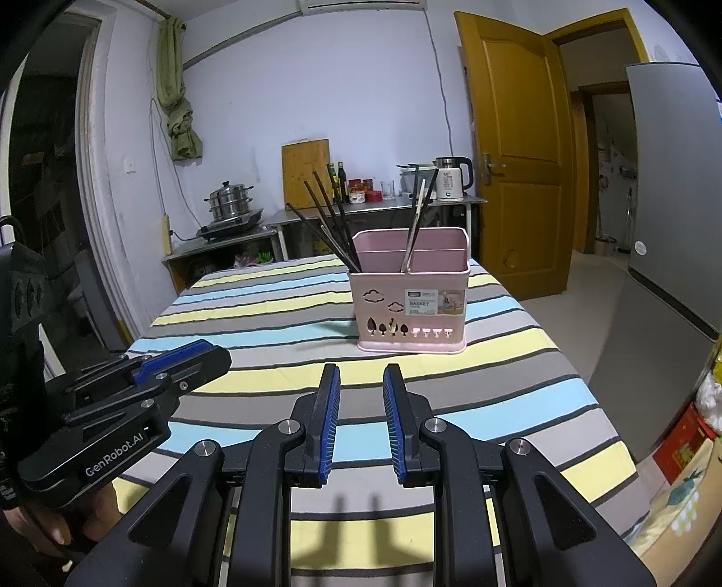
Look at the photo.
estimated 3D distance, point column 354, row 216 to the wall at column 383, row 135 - 57.5 cm.
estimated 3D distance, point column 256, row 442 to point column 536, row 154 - 190.5 cm.
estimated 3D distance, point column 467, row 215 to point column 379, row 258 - 121.6 cm.
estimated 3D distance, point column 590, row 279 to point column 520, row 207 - 126.0 cm.
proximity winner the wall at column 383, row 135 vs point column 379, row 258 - Point column 379, row 258.
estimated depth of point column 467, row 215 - 135.8 cm.
